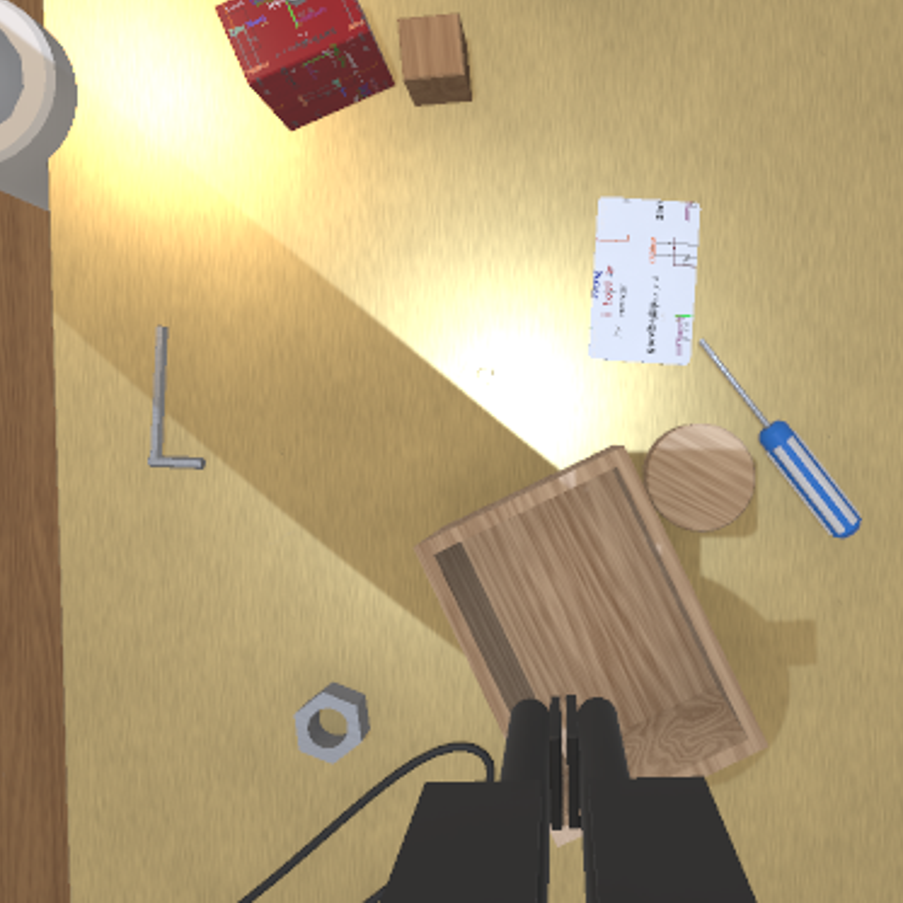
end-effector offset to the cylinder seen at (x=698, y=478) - Right: 7 cm, then up: 4 cm, then forward: 21 cm
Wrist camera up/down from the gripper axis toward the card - Up
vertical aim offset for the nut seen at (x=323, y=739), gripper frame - Down: 10 cm
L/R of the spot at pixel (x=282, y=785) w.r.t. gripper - Left
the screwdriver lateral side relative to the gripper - Right
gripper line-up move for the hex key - Left: 21 cm, then up: 7 cm
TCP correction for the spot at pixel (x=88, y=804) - Left: 25 cm, then down: 13 cm
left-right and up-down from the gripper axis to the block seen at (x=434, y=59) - Left: 6 cm, then up: 25 cm
